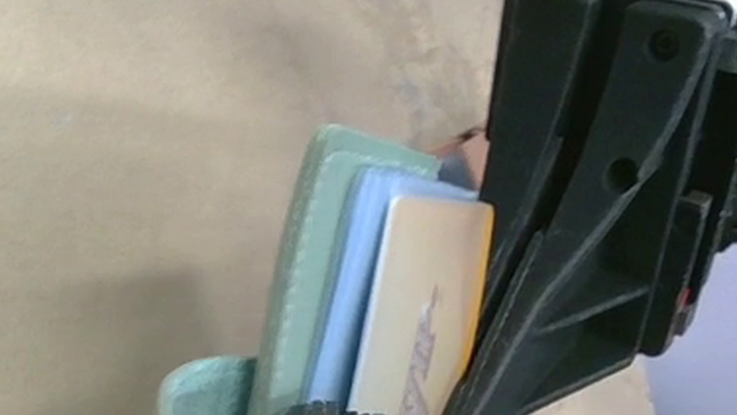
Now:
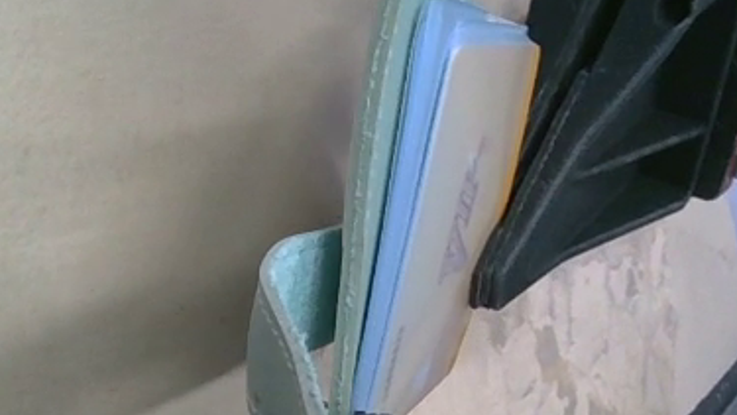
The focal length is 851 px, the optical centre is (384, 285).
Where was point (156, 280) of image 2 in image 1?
[28, 394]
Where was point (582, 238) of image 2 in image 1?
moved
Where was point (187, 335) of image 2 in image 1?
out of view
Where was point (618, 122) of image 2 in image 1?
moved
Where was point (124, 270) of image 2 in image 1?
out of view
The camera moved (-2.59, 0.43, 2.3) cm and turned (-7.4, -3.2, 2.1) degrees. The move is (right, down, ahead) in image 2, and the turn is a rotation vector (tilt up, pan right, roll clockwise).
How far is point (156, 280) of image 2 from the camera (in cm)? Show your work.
In image 1: (28, 394)
Lens distortion: small
With the camera's turn undone = (28, 394) rotated by (7.4, 3.2, -2.1) degrees = (88, 294)
Disparity in x = 88 − 156 = -68 px
Pixels from centre = 88 − 384 = -296 px
Depth = (focal length × move right − pixels from centre × move ahead) / disparity = (851 × (-2.59) − (-296) × 2.3) / (-68) = (-2204.09 − (-680.8)) / (-68) = -1523.29 / (-68) = 22.4 cm
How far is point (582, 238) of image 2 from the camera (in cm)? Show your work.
In image 1: it moved, so can't triangulate
Depth by eye ≈ 22.5 cm
